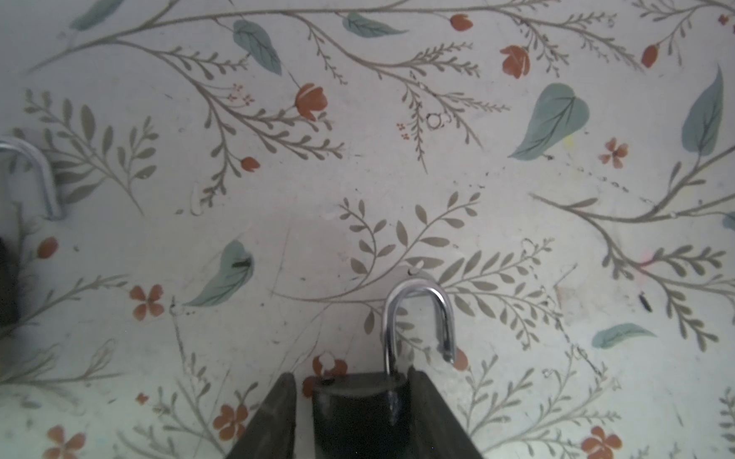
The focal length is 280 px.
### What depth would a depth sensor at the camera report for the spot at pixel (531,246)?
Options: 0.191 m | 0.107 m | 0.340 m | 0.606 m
0.107 m

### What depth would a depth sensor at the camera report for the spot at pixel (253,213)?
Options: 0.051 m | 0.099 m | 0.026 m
0.099 m

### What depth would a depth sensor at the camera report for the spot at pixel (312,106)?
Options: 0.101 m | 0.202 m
0.101 m

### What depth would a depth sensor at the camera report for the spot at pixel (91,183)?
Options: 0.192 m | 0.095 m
0.095 m

